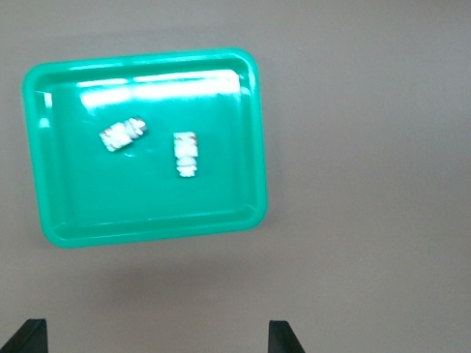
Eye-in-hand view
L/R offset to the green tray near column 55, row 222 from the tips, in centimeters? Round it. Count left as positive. 18
